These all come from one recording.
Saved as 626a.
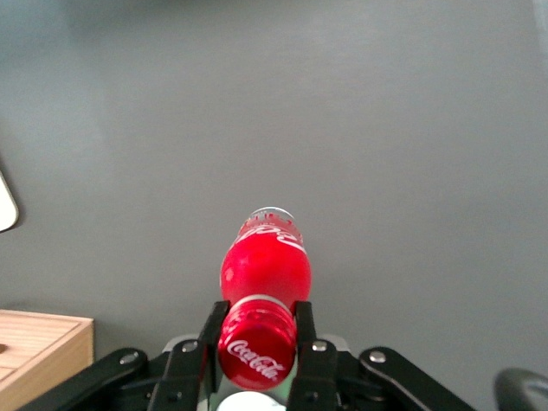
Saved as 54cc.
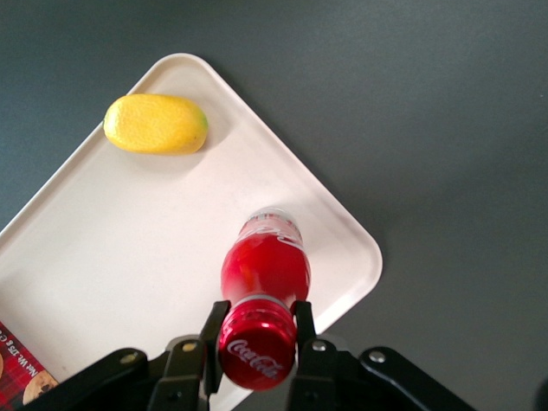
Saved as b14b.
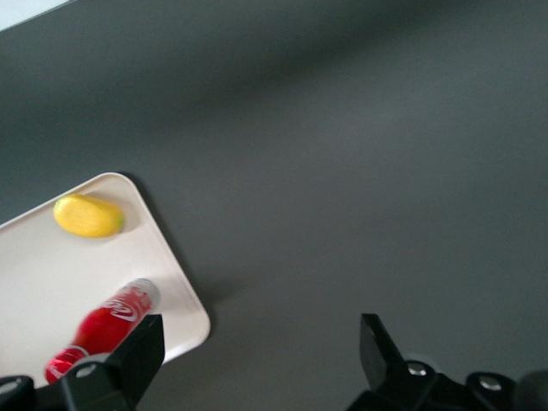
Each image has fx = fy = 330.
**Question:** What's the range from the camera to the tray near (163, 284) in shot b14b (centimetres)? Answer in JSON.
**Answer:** {"value_cm": 46.1}

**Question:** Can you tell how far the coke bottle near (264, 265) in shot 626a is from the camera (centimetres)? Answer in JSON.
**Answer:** {"value_cm": 15.5}

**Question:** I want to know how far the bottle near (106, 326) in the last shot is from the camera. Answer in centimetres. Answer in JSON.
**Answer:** {"value_cm": 32.4}

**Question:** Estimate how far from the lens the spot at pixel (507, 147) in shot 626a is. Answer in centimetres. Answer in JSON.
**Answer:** {"value_cm": 56.3}

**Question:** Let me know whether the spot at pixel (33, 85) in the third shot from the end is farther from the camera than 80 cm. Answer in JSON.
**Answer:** {"value": false}

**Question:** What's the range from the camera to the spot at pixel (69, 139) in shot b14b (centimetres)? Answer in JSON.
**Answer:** {"value_cm": 44.0}

